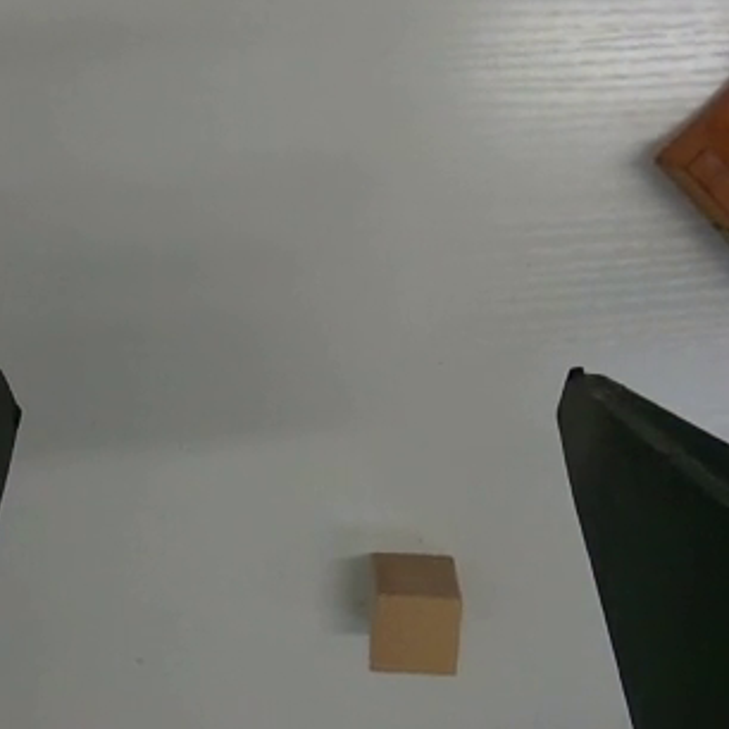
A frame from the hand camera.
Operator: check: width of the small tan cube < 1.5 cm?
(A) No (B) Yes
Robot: A
